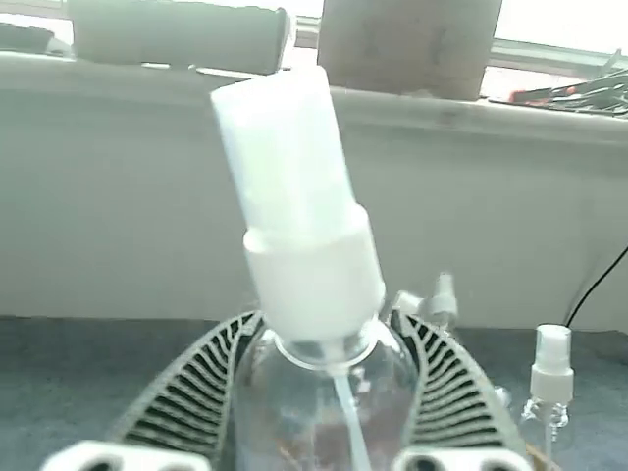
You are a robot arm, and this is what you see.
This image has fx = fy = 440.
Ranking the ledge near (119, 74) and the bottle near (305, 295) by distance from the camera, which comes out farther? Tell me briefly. The ledge is farther.
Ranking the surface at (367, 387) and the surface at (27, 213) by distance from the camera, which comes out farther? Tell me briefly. The surface at (27, 213) is farther.
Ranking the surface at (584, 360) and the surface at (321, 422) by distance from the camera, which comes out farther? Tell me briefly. The surface at (584, 360) is farther.
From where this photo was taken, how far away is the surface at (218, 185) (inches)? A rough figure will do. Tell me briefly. The surface at (218, 185) sits about 19 in away.
